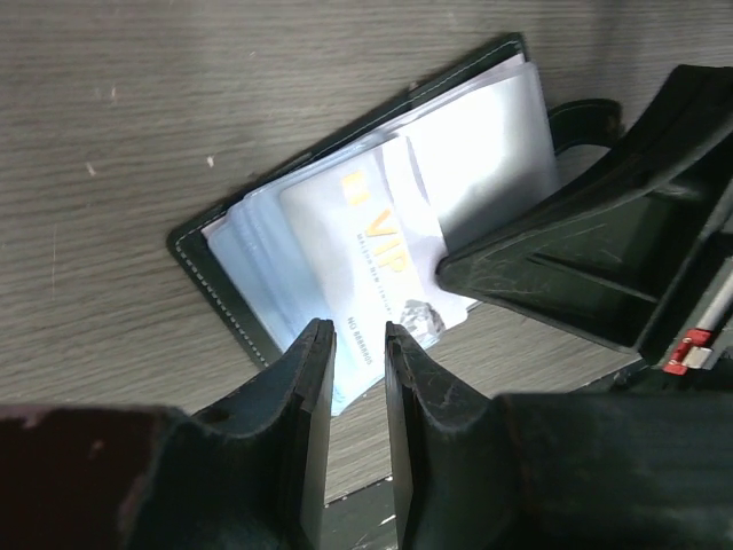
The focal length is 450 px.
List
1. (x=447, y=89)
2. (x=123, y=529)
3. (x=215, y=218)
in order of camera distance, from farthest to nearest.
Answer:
1. (x=447, y=89)
2. (x=215, y=218)
3. (x=123, y=529)

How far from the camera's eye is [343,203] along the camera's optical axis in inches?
6.47

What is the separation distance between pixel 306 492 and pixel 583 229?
0.448ft

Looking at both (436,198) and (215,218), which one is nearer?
(215,218)

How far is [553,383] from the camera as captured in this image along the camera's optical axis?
0.283 metres

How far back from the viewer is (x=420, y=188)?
0.589ft

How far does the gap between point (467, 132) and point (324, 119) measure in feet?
0.199

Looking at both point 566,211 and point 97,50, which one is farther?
point 566,211

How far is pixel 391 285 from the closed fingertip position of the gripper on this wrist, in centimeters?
3.9

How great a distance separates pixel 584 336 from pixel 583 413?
0.159m

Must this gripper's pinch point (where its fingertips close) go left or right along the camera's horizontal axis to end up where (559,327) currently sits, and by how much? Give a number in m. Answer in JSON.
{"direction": "right", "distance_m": 0.080}

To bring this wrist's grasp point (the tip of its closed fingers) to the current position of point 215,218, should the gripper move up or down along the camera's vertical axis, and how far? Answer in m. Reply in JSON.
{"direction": "up", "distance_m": 0.038}

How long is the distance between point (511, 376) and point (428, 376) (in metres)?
0.183

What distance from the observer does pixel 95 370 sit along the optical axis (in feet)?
0.497

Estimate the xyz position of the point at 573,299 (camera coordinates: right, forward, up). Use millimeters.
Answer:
(82, 179, -9)

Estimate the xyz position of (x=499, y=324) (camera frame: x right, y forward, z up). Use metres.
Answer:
(0.070, 0.239, -0.025)

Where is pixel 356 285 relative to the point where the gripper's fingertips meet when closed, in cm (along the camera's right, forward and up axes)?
(-0.1, 2.7, 1.5)

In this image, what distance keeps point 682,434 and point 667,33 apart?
0.874 ft

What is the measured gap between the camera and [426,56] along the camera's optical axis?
0.554 ft

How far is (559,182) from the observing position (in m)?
0.217

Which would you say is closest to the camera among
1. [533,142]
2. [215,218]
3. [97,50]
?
[97,50]

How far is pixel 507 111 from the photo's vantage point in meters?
0.187

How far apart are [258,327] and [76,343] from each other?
0.195 ft

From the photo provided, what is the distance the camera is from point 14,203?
0.126m

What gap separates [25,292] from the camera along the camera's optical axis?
0.442ft

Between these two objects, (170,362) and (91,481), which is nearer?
(91,481)

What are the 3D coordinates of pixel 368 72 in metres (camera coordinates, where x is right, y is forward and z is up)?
(0.000, 0.161, 0.073)
